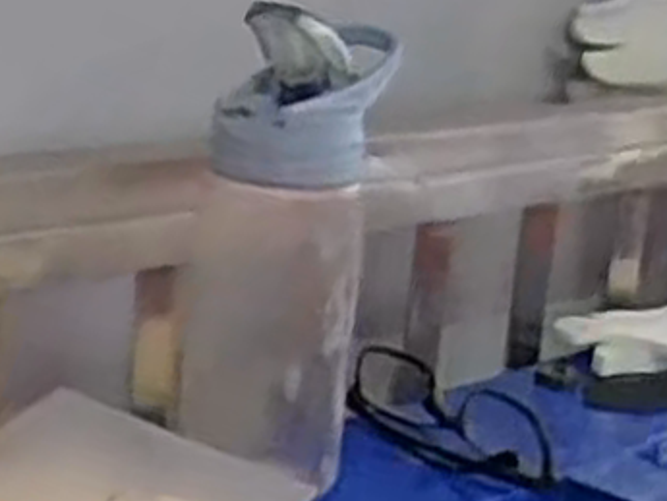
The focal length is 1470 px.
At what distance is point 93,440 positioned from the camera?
1.933 feet

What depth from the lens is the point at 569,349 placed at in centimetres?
89.2

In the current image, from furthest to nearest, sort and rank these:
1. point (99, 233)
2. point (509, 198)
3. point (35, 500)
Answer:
point (509, 198) → point (99, 233) → point (35, 500)

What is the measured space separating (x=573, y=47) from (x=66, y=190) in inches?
23.45

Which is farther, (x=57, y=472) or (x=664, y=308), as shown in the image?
(x=664, y=308)

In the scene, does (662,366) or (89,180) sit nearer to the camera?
(89,180)

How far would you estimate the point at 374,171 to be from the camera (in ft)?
2.46

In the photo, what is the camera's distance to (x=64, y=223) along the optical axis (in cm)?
61.8

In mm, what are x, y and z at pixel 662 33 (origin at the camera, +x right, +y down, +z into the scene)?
(236, -156, 1088)

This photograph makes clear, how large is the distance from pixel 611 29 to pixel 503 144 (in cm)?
30.3

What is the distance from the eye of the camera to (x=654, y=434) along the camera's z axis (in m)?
0.81

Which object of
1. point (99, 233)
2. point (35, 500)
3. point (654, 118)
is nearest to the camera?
point (35, 500)

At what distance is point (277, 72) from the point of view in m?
0.63

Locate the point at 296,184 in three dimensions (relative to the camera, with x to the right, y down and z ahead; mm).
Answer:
(-16, -28, 617)

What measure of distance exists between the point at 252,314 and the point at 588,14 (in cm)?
48.0

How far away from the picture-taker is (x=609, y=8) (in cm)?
107.1

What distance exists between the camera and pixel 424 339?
0.95 metres

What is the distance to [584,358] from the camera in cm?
88.1

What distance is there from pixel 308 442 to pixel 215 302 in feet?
0.29

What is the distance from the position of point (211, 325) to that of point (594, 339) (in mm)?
284

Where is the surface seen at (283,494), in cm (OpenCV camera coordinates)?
(-2.0, 9.8, 58.8)

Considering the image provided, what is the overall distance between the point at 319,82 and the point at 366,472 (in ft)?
0.64

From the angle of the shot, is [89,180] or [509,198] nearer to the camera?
[89,180]
